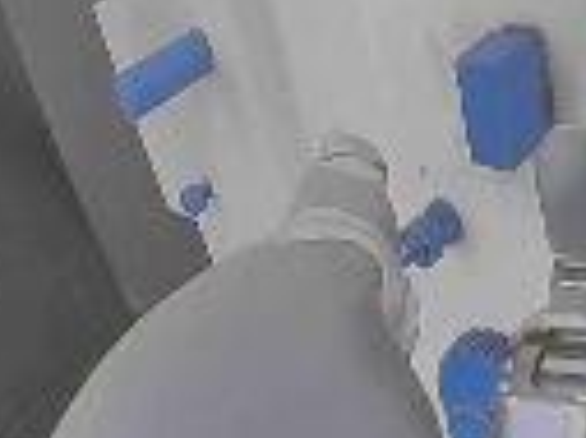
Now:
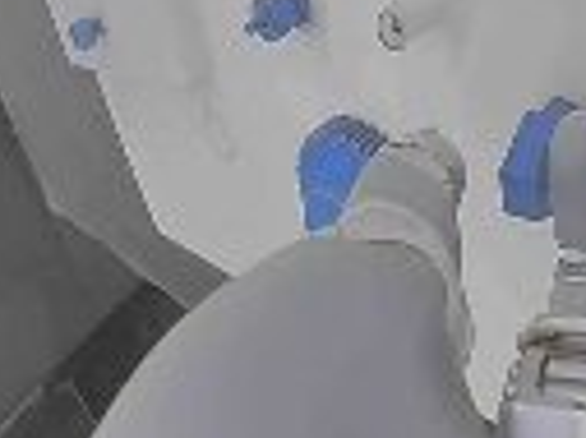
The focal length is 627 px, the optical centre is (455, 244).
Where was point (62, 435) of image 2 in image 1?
out of view
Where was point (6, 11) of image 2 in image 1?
[92, 134]
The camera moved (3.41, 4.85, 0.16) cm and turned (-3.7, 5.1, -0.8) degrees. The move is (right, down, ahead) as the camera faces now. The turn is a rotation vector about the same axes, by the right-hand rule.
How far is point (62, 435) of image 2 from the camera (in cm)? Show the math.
Match in image 1: out of view, so can't triangulate
Depth ≈ 119.2 cm
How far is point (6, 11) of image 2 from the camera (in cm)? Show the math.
Match in image 1: (92, 134)
Lens distortion: too large to triangulate
Depth ≈ 43.4 cm
